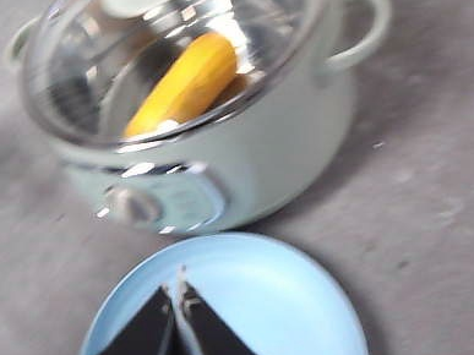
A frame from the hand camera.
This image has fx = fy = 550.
> Say whether the arm needs to shift left or right to align with the light-blue plate at (268, 290).
Right
> Project the fingertip-to-light-blue plate at (268, 290) vector onto the approach axis: how long is it? Roughly is fine.
Approx. 23 centimetres
